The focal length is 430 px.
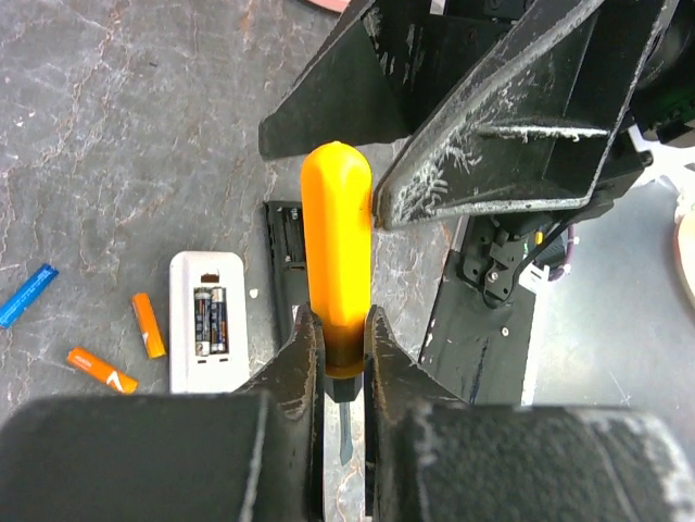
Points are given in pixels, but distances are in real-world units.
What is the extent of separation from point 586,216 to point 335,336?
322 millimetres

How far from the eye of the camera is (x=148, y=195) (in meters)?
0.308

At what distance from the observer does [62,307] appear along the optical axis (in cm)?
26.3

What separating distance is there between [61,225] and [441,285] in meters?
0.305

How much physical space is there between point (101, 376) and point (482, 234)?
0.349 meters

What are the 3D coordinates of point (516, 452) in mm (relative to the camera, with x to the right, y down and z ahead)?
(12, 14, 31)

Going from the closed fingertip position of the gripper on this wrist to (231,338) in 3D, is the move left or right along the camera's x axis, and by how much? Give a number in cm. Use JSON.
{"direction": "left", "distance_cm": 7.9}

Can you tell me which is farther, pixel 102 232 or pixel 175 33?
pixel 175 33

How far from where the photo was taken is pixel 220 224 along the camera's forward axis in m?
0.326

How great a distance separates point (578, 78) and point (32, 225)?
0.310 meters

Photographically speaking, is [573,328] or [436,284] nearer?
[436,284]

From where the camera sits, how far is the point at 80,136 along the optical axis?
0.983ft

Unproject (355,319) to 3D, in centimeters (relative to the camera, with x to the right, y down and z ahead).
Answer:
(0.0, 1.7, 12.7)

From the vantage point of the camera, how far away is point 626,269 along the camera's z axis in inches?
21.50

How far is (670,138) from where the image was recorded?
0.235 m

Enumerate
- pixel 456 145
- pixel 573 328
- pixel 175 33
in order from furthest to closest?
pixel 573 328 → pixel 175 33 → pixel 456 145

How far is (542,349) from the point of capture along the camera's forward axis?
17.03 inches

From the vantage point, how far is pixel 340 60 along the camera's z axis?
149 mm

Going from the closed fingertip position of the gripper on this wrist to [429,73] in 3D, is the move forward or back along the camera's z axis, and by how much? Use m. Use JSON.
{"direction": "forward", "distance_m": 0.029}

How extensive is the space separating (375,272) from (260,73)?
21.0 centimetres

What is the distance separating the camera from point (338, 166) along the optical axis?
0.101 m

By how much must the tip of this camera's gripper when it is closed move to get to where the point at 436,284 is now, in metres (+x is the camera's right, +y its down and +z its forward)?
(0.079, 0.002, 0.251)

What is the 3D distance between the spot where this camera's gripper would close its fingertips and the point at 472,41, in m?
0.116

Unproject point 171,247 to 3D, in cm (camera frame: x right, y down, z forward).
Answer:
(-13.1, -1.0, 30.3)

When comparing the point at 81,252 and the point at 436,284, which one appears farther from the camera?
the point at 436,284

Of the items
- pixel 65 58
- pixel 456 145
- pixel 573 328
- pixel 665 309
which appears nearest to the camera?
pixel 456 145

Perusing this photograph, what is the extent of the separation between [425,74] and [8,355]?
10.75 inches
